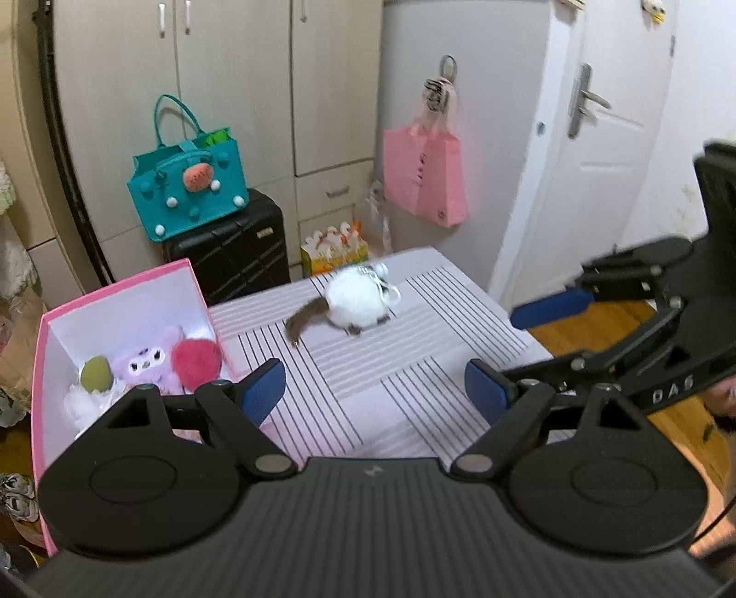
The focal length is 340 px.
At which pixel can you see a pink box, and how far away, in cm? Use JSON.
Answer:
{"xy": [124, 295], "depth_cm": 30.8}

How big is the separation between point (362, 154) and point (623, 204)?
3.780 feet

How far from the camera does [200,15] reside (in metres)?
0.621

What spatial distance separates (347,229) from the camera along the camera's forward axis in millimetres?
1360

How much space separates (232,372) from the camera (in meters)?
0.358

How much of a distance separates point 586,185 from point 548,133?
1.145 ft

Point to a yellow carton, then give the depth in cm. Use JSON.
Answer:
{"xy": [334, 251], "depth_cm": 130.0}

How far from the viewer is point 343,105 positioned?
107.7 centimetres

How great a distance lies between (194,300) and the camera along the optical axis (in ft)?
1.198

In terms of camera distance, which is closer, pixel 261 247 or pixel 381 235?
pixel 261 247

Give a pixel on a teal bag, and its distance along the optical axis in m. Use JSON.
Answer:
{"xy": [189, 189], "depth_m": 0.723}

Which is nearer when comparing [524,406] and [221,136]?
[524,406]

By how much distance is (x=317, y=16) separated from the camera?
81.7cm

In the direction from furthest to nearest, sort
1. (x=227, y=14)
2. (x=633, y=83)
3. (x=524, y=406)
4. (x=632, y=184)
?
1. (x=632, y=184)
2. (x=633, y=83)
3. (x=227, y=14)
4. (x=524, y=406)

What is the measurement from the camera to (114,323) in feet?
1.025

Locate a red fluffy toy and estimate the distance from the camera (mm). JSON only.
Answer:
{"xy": [197, 361], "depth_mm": 320}

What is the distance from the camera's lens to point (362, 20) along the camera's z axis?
0.905m

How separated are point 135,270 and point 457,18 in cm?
124.5

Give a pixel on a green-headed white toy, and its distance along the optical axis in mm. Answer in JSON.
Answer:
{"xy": [94, 377], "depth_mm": 285}

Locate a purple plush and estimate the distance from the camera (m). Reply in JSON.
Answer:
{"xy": [147, 364], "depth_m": 0.309}

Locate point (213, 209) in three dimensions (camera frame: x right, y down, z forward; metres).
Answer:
(-0.414, -0.197, 0.818)

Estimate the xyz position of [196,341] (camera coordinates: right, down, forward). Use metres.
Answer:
(-0.190, 0.062, 0.335)

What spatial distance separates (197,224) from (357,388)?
68.7 cm
